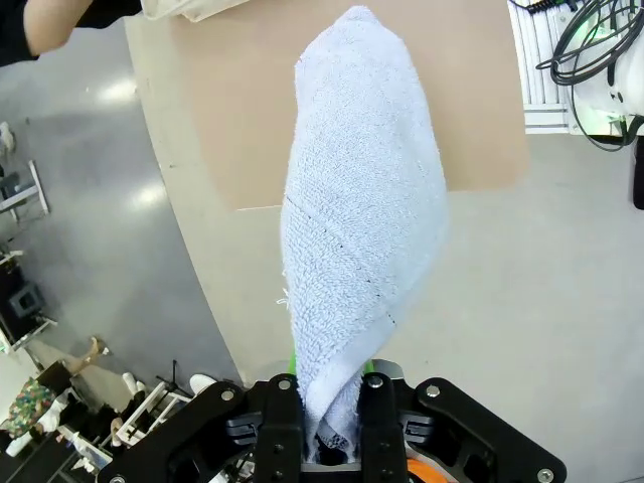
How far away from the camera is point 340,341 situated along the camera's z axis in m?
0.11

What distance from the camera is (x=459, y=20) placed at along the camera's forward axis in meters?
0.44

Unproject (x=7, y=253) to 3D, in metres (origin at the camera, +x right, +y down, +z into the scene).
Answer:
(-4.050, 0.101, 3.465)

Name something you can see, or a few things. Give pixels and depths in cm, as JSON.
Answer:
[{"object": "lavender towel", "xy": [361, 212], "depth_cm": 12.7}]

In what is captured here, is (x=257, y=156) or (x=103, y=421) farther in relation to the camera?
(x=103, y=421)

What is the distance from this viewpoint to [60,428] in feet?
12.95

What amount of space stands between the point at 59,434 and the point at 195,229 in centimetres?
485.1

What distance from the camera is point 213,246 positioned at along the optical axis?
2012mm

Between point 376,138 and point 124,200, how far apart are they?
2424 millimetres

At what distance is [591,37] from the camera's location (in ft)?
1.43

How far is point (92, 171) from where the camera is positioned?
2.16 m

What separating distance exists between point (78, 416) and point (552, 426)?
595.2 cm

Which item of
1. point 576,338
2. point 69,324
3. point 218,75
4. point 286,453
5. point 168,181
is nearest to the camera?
point 286,453

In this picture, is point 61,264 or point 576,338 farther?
point 61,264

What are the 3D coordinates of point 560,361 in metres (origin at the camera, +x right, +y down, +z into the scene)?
(1.229, 0.594, 1.507)

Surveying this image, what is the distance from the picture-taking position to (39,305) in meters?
3.67

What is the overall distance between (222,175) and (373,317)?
0.65m

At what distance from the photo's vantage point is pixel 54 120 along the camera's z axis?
2.09 metres
